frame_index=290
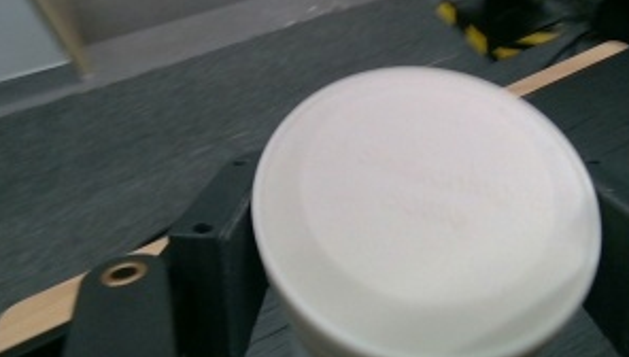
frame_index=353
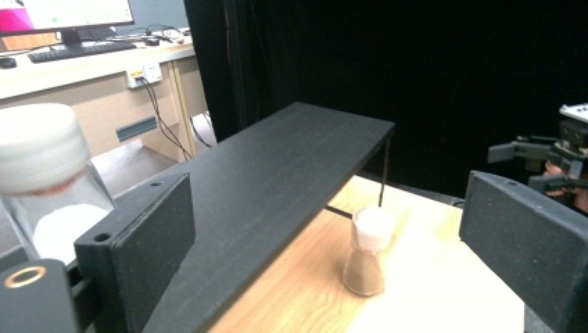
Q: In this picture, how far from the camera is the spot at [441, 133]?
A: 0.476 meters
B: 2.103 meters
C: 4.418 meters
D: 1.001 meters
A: D
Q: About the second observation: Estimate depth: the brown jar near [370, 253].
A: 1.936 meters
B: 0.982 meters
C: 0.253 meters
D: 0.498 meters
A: D
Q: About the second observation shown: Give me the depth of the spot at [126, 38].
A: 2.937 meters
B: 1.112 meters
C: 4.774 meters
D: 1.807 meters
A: D
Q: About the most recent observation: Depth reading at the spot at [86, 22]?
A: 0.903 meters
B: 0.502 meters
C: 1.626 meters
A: C
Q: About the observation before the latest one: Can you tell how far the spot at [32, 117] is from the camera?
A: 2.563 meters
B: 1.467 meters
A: B
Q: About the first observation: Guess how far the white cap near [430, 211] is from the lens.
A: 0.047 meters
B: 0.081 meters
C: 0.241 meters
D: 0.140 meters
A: B
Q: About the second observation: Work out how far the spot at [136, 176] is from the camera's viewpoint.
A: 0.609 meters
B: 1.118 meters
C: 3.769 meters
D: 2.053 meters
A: D
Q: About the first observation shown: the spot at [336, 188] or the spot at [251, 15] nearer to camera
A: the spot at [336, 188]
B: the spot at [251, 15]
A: A
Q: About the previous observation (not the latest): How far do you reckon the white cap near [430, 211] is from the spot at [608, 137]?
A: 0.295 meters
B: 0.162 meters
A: A
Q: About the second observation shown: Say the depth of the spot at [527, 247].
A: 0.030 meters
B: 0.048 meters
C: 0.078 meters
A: C
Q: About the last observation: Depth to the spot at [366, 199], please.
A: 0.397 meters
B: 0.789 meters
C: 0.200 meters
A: B
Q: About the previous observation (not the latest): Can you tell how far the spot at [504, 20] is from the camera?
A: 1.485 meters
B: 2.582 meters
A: A
